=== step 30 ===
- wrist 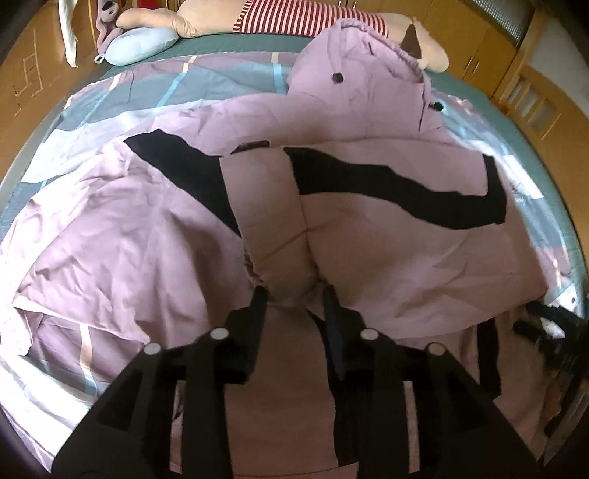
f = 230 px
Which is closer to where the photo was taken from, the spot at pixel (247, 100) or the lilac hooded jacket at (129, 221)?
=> lilac hooded jacket at (129, 221)
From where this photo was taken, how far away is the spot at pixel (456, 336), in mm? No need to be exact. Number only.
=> 151
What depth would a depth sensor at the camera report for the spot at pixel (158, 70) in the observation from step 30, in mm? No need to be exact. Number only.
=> 346
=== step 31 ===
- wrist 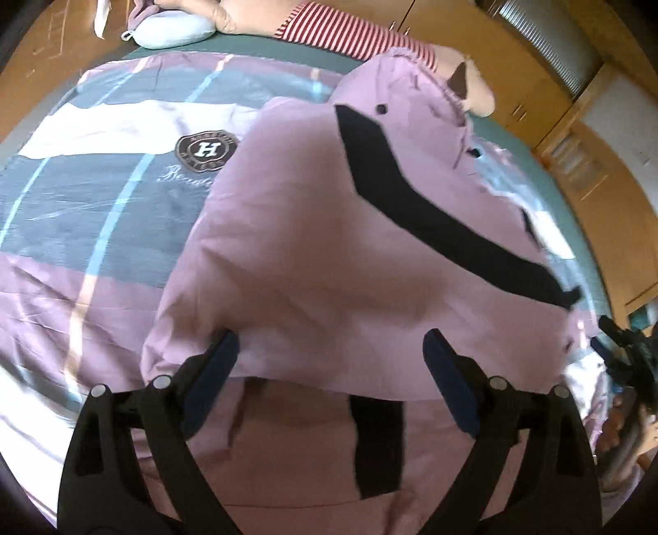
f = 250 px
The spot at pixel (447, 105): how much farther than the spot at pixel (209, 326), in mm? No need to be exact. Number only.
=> 295
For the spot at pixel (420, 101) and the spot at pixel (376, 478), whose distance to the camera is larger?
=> spot at pixel (420, 101)
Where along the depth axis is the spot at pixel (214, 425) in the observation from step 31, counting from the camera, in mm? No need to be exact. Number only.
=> 102
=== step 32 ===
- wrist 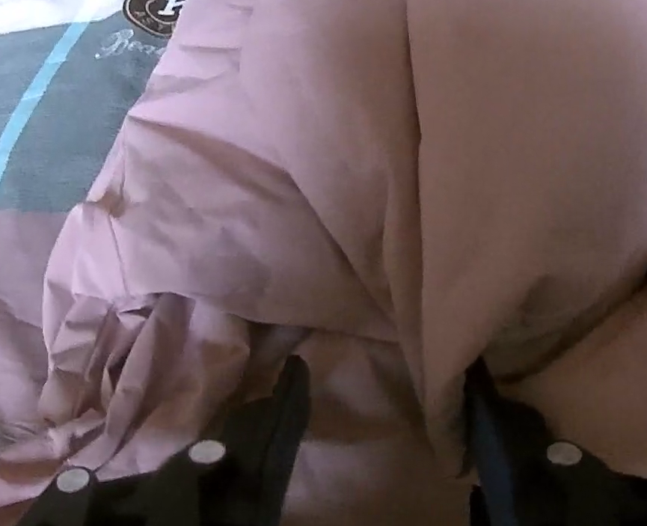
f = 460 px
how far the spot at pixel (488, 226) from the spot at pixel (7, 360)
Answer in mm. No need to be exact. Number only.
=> 177
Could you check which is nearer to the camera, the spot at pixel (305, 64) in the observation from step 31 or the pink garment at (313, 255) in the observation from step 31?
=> pink garment at (313, 255) in the observation from step 31
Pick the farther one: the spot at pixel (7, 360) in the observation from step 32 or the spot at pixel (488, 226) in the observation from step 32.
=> spot at pixel (7, 360) in the observation from step 32
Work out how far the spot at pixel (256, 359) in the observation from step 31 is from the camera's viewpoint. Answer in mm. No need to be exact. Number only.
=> 119
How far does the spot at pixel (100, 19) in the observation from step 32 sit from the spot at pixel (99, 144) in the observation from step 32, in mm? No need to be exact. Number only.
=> 121
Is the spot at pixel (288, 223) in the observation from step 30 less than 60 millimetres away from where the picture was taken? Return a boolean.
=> false
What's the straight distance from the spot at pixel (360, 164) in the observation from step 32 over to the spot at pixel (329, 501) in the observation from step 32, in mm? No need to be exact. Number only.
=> 88
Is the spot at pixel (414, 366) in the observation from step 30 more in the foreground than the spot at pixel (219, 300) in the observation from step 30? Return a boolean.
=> true
